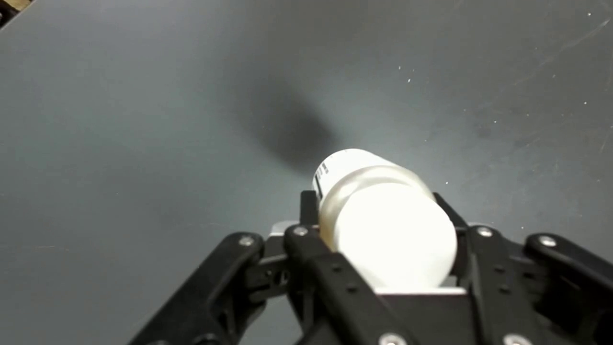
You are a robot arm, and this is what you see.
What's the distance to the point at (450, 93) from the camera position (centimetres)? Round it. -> 29 cm
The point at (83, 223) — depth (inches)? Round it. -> 11 in
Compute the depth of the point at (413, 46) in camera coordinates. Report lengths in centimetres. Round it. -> 28 cm
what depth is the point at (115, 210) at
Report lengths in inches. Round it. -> 11 in
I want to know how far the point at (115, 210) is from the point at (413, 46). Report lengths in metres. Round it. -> 0.28 m
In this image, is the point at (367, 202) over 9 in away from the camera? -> no
